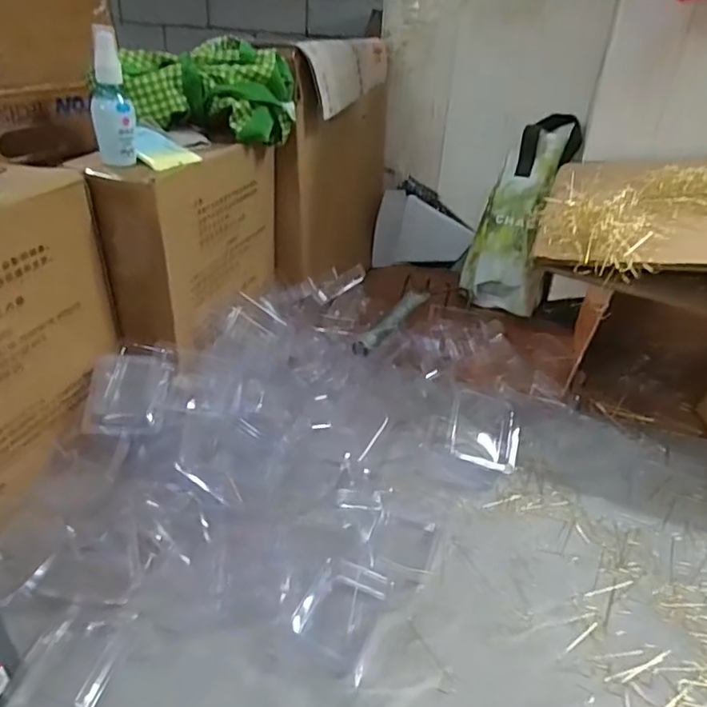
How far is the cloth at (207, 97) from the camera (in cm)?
67.0
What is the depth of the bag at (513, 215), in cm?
90.9
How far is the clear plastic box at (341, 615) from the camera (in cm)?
44.7
